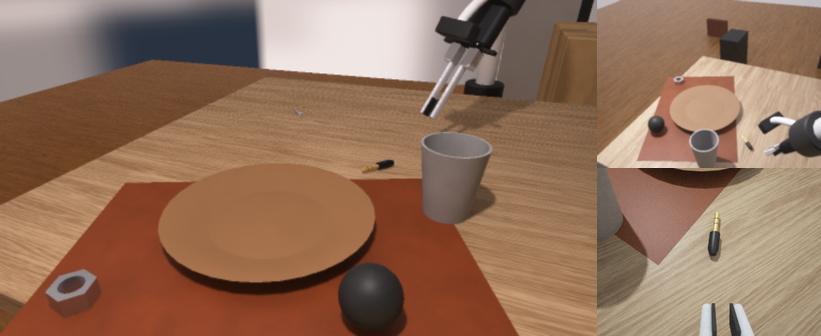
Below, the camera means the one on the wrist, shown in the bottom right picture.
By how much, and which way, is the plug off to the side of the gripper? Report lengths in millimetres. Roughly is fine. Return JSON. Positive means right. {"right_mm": -3}
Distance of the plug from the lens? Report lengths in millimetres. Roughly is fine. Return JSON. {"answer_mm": 201}
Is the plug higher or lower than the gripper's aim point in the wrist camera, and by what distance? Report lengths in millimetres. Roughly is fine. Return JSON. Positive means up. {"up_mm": 44}
